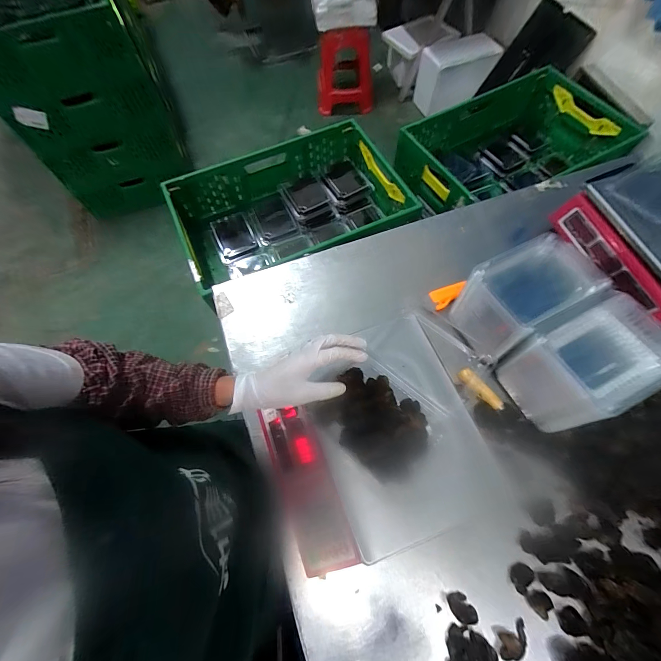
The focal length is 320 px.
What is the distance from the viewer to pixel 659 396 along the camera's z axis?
554 millimetres

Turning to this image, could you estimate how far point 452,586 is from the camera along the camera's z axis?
0.466 meters

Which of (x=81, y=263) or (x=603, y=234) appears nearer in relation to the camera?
(x=603, y=234)

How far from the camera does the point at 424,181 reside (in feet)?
3.060

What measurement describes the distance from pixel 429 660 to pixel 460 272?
0.635 m

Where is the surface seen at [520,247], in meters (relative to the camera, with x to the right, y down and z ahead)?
(0.328, -0.143, 0.542)

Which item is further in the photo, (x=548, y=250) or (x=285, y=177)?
(x=285, y=177)

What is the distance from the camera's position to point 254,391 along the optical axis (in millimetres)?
383

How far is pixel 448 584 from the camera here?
46.7 cm

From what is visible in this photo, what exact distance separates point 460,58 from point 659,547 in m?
2.033

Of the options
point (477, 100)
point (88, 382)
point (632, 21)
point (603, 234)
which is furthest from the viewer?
point (632, 21)

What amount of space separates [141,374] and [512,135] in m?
1.409

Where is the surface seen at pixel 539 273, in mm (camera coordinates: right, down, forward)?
(351, -97, 530)

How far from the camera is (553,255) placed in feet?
1.751

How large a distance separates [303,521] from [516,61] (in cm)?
238.2

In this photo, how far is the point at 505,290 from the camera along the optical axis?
52.5 centimetres

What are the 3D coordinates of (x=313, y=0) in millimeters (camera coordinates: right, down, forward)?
(-67, -1311, 1252)

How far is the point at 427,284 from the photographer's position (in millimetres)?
657

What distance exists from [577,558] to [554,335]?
1.108 ft

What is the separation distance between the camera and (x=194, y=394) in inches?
14.80

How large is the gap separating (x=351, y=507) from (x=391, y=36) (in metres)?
2.118

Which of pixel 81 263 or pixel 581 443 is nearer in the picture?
pixel 581 443

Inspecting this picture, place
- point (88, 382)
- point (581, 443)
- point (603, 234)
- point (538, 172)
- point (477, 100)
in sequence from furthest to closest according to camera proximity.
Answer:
point (538, 172), point (477, 100), point (603, 234), point (581, 443), point (88, 382)
